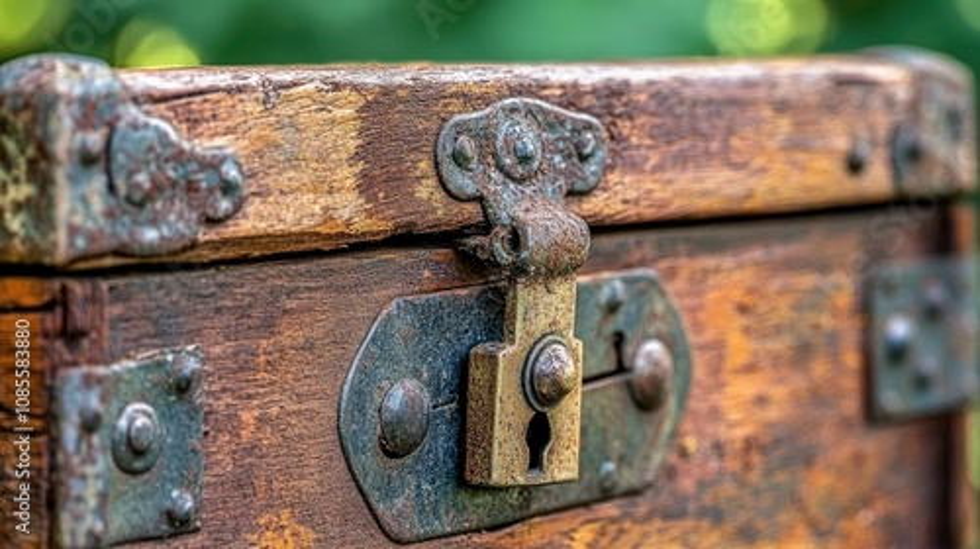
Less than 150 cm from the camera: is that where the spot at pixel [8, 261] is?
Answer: yep
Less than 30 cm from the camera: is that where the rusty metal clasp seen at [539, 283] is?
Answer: nope
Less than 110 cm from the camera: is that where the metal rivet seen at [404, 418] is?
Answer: yep
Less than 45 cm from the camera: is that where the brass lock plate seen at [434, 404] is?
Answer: nope
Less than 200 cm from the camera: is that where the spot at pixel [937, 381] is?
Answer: yep
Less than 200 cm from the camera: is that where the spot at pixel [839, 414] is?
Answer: yep
